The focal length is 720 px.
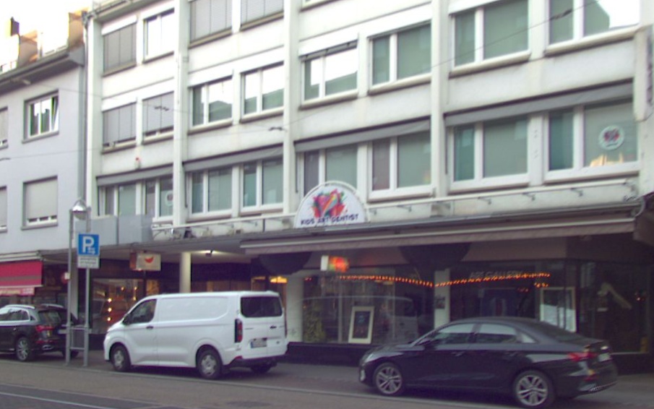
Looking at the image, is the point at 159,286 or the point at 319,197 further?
the point at 159,286

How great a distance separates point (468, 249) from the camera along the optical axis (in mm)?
16937

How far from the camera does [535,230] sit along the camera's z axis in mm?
14811

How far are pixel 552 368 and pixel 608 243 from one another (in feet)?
19.1

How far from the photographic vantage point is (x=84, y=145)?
25.9 meters

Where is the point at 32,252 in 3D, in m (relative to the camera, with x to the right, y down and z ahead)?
(-11.47, 1.76, 27.08)

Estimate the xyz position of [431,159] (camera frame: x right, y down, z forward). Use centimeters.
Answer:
(245, -100, 1782)

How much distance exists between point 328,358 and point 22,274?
12718 millimetres

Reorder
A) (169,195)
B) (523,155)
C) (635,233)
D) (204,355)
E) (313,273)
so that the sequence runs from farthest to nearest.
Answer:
(169,195) → (313,273) → (523,155) → (204,355) → (635,233)

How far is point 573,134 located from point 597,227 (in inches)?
122

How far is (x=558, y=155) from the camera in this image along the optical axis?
1678 cm

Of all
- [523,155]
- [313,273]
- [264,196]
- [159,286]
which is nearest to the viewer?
[523,155]

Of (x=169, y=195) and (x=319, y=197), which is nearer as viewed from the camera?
(x=319, y=197)

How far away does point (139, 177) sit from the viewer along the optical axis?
24198 mm

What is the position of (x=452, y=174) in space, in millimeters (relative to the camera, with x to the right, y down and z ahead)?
(2965, -659, 18083)

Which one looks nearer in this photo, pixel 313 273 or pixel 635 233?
pixel 635 233

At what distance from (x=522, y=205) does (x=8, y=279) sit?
18.3m

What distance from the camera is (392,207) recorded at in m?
18.5

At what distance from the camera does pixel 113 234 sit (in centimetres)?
2362

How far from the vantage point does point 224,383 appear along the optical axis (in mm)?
15270

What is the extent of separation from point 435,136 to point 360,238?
9.96ft

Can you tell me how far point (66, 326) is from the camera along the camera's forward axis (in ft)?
67.4

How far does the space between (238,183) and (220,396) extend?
400 inches
